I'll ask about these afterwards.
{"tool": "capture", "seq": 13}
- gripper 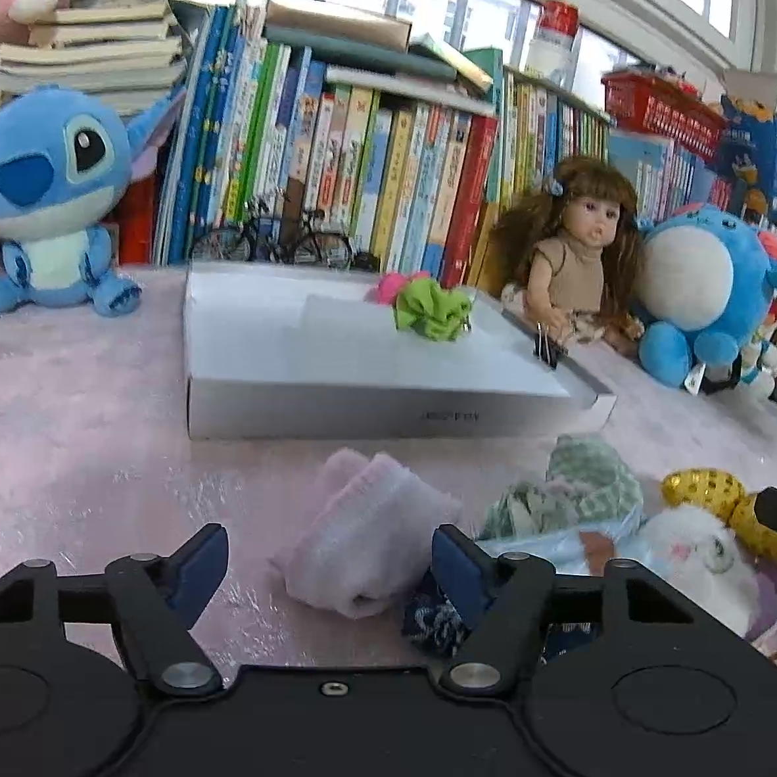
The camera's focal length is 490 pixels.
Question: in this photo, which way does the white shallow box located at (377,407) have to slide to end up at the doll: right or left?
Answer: right

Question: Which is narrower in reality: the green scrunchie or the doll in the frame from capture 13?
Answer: green scrunchie

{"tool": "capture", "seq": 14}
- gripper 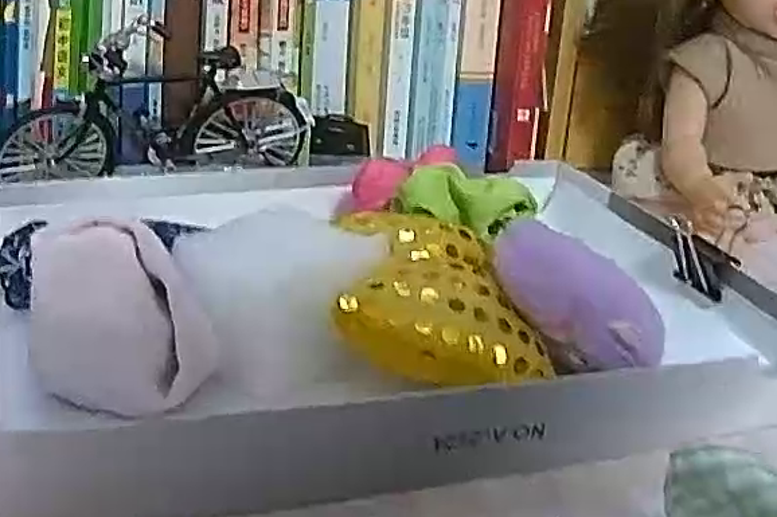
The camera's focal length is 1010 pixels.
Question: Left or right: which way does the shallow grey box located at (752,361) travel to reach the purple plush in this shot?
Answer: left

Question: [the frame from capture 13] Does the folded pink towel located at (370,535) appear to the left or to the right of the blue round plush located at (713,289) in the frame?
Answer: left

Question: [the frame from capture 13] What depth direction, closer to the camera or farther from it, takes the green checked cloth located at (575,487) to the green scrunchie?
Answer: farther

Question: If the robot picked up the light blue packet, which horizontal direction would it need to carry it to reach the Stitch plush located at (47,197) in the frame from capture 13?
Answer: left

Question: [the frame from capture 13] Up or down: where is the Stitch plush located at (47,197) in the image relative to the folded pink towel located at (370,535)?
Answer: up

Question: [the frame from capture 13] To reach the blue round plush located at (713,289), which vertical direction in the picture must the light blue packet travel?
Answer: up

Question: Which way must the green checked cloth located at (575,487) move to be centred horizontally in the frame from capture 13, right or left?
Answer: left

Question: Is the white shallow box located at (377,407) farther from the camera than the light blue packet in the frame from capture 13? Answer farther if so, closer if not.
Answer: farther

